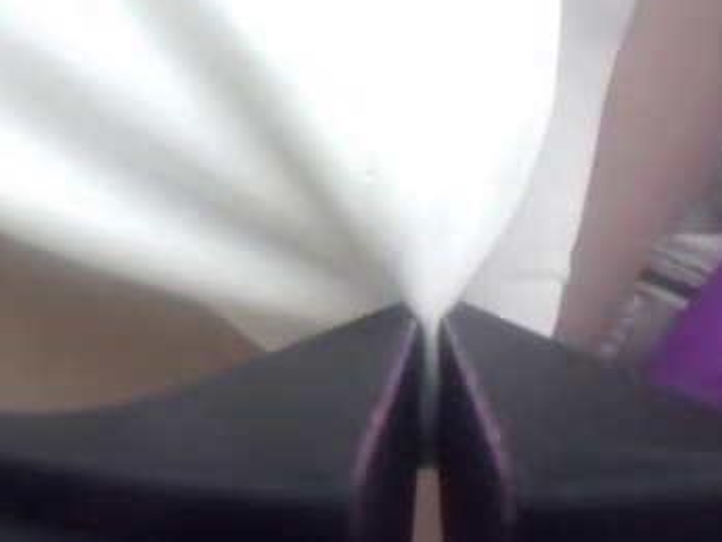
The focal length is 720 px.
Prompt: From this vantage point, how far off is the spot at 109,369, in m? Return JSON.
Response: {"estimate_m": 0.228}

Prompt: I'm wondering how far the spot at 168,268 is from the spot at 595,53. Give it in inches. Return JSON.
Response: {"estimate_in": 5.5}

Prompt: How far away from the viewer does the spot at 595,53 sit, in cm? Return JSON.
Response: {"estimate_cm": 19.6}

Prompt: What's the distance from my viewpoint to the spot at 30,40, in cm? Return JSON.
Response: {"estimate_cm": 18.5}

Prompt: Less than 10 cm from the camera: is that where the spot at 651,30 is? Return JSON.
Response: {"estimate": false}

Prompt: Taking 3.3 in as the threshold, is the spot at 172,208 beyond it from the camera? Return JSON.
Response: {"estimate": true}

